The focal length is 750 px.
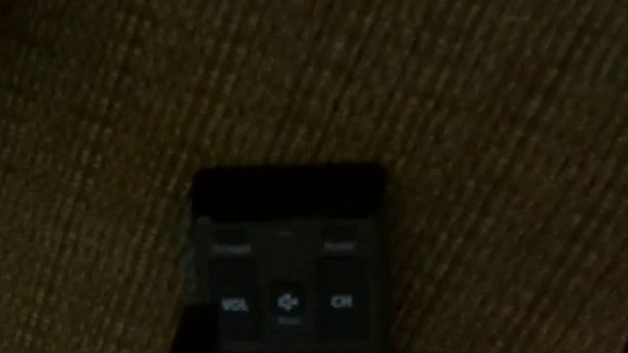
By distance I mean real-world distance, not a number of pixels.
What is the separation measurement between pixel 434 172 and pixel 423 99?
1.7 centimetres

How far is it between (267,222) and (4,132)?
81 millimetres

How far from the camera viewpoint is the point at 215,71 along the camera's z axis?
0.595ft

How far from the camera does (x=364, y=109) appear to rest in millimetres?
178

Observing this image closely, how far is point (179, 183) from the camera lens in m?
0.188

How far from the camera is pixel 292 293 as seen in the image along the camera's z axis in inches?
6.80

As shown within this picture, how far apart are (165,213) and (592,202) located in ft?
0.335

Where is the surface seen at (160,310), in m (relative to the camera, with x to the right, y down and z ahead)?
(-0.040, 0.035, 0.194)

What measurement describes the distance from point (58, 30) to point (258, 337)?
0.092 meters

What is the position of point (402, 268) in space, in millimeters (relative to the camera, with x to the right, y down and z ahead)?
(22, 23, 185)

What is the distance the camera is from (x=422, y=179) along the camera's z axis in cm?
17.9

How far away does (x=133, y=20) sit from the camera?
7.22 inches

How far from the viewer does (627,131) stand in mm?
172

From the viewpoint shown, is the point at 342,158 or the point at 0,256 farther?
the point at 0,256

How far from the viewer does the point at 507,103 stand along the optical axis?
174 millimetres

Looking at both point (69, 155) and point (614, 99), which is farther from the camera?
point (69, 155)

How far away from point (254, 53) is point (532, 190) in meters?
0.072

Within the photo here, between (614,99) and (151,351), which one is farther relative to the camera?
(151,351)

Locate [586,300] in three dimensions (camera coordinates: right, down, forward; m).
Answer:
(0.065, 0.030, 0.181)

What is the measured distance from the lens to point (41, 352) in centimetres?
20.3

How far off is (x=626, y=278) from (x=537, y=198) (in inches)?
1.12
